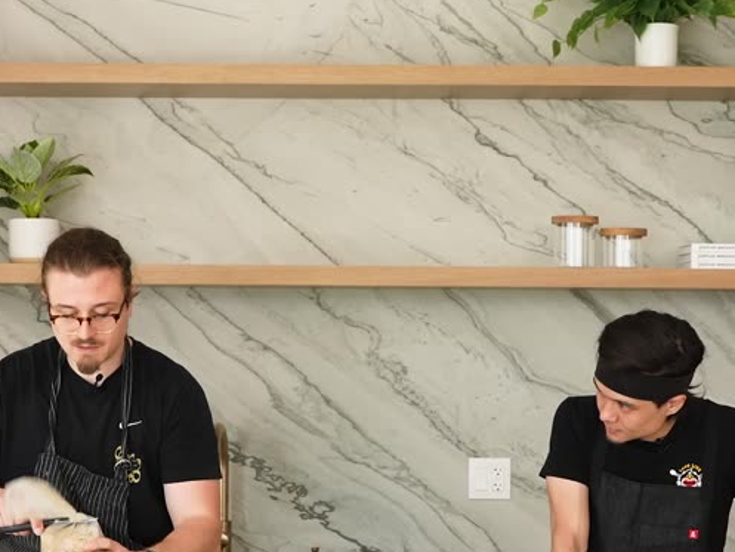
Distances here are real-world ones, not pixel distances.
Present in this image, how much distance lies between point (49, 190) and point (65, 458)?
1.46 m

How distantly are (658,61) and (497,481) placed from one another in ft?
3.81

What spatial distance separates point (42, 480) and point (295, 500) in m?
1.46

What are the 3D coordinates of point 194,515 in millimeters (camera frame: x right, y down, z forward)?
(-300, 416, 2639)

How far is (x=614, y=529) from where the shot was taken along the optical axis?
9.34 ft

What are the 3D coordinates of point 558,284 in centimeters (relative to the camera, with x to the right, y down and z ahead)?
(47, 2, 372)

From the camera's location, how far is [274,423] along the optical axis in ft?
13.3

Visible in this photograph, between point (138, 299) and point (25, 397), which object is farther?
point (138, 299)

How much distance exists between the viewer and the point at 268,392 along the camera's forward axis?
13.3 feet

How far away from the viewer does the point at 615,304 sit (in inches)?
160

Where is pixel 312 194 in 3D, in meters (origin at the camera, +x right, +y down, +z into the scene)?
(-0.14, -0.21, 4.07)

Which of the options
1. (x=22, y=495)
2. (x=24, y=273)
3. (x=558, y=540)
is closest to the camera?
(x=22, y=495)

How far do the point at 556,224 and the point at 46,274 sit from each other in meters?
1.69

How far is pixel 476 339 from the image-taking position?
4.06 metres

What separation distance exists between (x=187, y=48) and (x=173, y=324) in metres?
0.73

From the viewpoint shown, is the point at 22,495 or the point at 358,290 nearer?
the point at 22,495

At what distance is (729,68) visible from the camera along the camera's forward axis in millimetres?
3732

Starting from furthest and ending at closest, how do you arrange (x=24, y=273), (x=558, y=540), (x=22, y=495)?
(x=24, y=273) → (x=558, y=540) → (x=22, y=495)

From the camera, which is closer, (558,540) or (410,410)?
(558,540)

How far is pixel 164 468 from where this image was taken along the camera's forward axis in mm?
2670

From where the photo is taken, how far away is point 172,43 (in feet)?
13.4

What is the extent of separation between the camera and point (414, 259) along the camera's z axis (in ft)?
13.3

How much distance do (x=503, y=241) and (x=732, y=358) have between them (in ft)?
2.24
